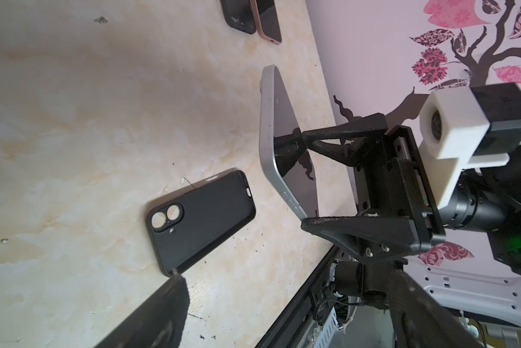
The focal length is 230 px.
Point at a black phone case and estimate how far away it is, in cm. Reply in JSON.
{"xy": [216, 207], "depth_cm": 31.5}
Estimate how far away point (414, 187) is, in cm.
18.6
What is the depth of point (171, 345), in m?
0.083
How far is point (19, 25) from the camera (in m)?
0.194
